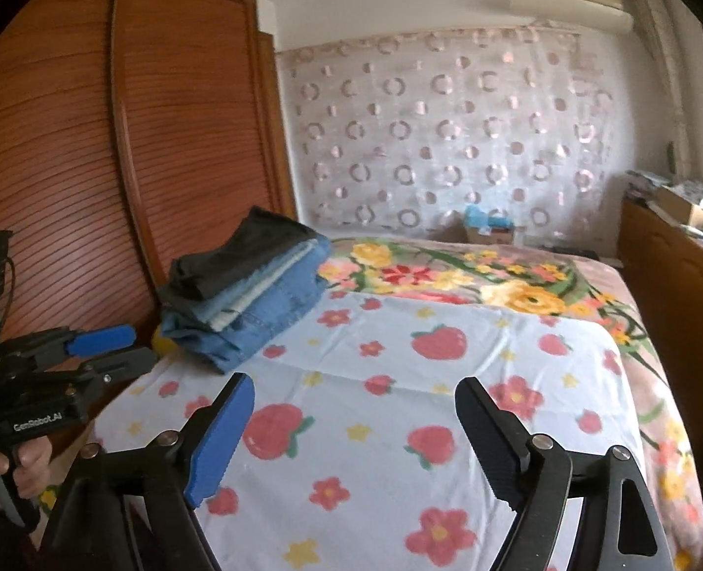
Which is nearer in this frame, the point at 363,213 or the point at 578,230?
the point at 578,230

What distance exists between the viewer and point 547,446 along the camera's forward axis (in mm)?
65

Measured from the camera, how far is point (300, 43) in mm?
1740

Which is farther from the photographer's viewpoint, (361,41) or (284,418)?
(361,41)

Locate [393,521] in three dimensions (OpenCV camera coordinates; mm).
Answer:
(35, 197, 196)

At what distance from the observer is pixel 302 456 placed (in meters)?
0.268

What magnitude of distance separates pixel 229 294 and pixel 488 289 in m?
0.948

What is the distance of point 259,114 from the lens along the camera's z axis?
1.153 m

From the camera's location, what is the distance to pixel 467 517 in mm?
185

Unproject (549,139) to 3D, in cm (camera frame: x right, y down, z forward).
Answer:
(123.9, -92.9, 145.3)

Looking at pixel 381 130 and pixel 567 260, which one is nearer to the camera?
pixel 567 260

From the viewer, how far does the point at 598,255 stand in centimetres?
157.2

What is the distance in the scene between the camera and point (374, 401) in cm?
32.6

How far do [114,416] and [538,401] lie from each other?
0.564 metres

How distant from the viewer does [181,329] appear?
0.382 meters

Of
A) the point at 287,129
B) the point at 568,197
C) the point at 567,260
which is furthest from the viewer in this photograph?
the point at 287,129

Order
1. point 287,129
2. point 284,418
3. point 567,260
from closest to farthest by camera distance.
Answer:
1. point 284,418
2. point 567,260
3. point 287,129

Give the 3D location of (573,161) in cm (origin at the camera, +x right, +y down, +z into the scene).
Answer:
(139.7, -80.2, 143.3)

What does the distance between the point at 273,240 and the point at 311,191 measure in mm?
1946

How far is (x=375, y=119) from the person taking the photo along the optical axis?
73.18 inches

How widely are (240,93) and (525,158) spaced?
167.2 cm

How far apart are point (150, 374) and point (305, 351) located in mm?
263
